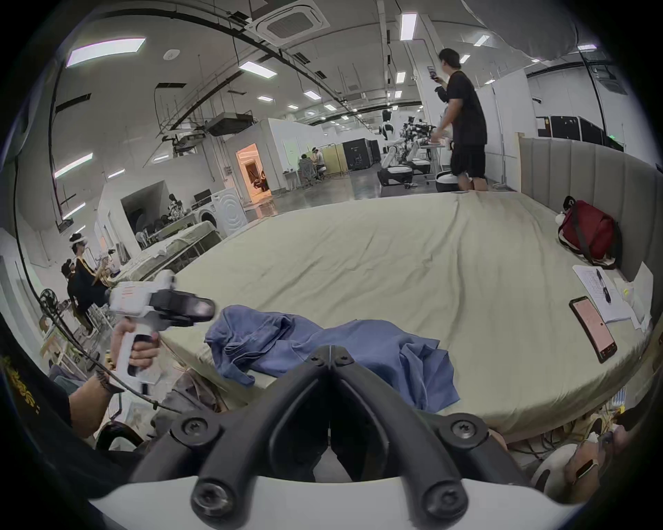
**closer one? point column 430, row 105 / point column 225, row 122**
Point column 430, row 105 is nearer.

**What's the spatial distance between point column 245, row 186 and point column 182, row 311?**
About 833cm.

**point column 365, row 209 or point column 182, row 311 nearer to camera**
Point column 182, row 311 is closer to the camera.

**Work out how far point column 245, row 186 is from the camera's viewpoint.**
I'd estimate 714cm.

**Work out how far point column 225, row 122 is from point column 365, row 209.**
Straight line: 703cm.

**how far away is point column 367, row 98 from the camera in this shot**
That's 626cm.

